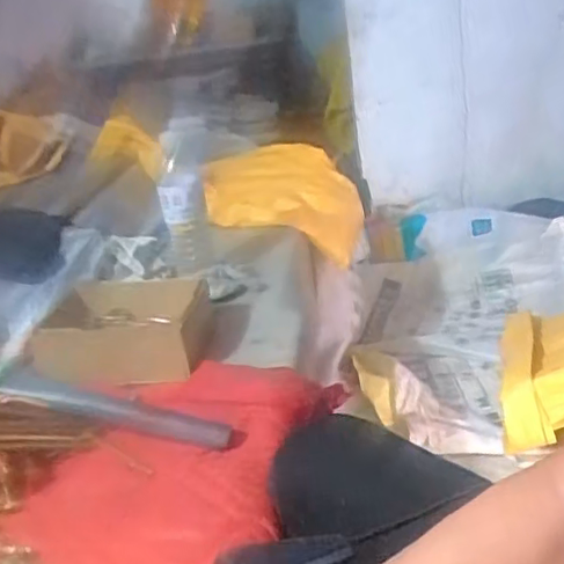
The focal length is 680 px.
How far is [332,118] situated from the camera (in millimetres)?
2428

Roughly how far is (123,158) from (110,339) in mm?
676

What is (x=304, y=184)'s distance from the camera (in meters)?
1.342

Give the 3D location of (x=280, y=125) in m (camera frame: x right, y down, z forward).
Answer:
(-0.005, -0.630, 2.754)

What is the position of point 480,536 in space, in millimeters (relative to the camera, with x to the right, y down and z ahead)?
(99, 127, 333)

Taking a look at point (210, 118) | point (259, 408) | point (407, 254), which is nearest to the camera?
point (259, 408)

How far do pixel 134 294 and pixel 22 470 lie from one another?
31.1cm

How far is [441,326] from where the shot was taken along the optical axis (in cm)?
158.9

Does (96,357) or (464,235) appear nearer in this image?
(96,357)

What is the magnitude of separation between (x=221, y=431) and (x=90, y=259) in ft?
1.298

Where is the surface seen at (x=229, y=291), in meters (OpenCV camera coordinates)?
(-0.071, 0.013, 0.927)

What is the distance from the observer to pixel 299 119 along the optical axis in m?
2.734

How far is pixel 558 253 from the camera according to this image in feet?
5.344

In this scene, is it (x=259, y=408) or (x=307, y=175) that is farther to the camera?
(x=307, y=175)

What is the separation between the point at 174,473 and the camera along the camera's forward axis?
1.953ft

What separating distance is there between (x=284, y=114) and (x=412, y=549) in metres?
2.497

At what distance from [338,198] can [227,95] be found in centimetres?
133.6

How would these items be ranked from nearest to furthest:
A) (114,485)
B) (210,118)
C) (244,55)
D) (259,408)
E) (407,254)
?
1. (114,485)
2. (259,408)
3. (407,254)
4. (244,55)
5. (210,118)

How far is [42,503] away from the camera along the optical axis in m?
0.582

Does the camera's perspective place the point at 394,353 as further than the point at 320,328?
Yes

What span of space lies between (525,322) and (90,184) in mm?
936

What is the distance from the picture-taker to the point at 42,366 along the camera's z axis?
78.2 centimetres

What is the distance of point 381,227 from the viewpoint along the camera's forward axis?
1.852 m
